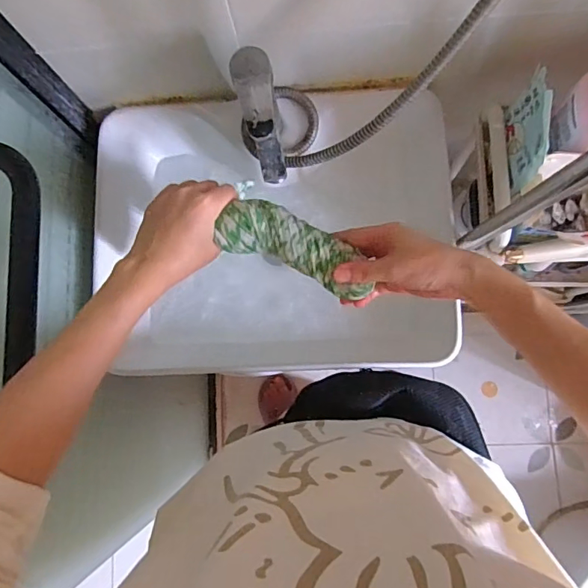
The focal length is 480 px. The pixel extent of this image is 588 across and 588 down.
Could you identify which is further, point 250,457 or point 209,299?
point 209,299

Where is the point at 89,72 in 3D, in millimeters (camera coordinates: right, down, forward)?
(-238, -258, 555)

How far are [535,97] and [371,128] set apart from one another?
0.16 meters

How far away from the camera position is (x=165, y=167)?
707mm

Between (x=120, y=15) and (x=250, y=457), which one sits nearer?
(x=250, y=457)

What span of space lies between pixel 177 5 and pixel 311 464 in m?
0.44

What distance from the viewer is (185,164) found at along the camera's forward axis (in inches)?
28.19

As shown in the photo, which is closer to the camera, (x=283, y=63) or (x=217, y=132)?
(x=283, y=63)

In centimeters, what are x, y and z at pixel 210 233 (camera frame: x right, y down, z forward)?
(-7.3, -5.3, 41.7)

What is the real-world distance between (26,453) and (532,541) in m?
0.35

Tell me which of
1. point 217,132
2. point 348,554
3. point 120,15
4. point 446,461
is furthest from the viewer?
point 217,132

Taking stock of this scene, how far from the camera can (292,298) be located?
665mm

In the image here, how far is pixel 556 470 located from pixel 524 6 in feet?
3.28

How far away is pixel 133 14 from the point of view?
47.4cm

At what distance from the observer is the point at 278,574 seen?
271 millimetres

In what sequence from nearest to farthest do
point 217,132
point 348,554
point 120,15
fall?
point 348,554 < point 120,15 < point 217,132

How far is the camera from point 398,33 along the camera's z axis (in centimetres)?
52.5

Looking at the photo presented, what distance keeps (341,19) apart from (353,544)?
1.605ft

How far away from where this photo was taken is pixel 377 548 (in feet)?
0.92

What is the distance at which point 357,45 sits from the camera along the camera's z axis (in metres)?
0.55

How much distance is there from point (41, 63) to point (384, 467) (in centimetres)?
54.5

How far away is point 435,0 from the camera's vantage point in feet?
1.55

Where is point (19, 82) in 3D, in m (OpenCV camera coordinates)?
(-0.290, -0.224, 0.507)
